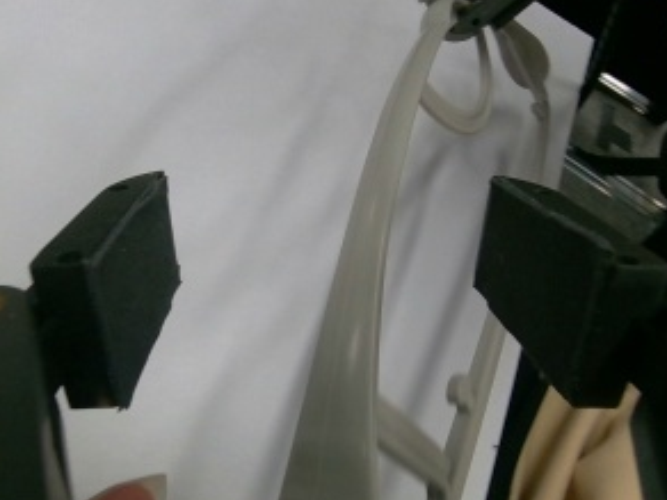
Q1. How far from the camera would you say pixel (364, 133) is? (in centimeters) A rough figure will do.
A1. 35

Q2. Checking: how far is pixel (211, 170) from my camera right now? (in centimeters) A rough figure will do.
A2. 29

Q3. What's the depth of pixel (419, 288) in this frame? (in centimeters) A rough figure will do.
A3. 32

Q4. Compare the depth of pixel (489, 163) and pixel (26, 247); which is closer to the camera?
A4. pixel (26, 247)

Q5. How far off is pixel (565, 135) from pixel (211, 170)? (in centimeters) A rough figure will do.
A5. 30

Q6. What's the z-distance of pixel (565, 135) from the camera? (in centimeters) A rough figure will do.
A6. 43

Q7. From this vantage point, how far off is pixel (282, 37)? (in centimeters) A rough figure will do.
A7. 36

